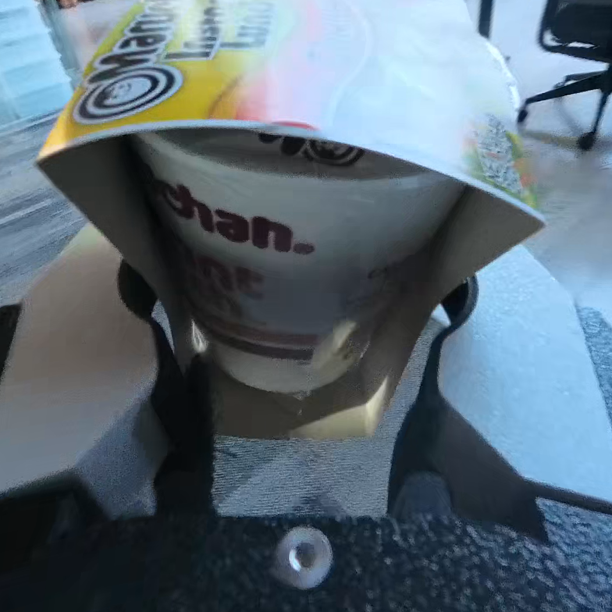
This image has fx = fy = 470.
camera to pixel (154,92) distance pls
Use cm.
around 6.6 centimeters
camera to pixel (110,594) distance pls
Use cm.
around 5.2 centimeters
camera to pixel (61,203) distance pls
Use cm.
around 220.0 centimeters
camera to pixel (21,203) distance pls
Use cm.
around 224.6 centimeters
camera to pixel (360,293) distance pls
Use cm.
around 10.2 centimeters
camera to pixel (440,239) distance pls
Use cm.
around 9.7 centimeters
